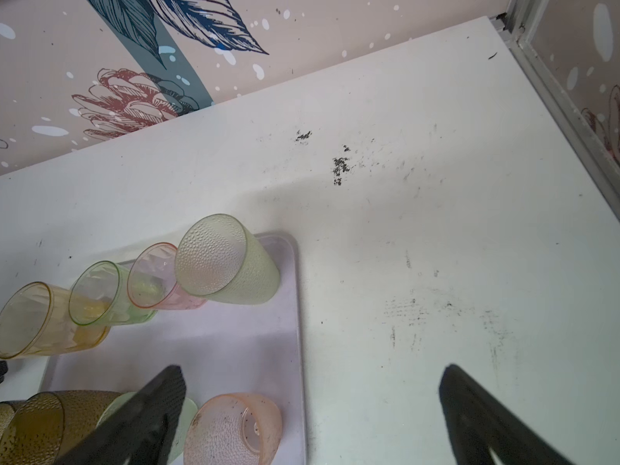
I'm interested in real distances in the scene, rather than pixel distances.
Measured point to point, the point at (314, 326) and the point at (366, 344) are 6 centimetres apart.
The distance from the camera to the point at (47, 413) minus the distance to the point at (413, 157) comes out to -11 centimetres.
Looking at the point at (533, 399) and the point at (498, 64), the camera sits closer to the point at (533, 399).
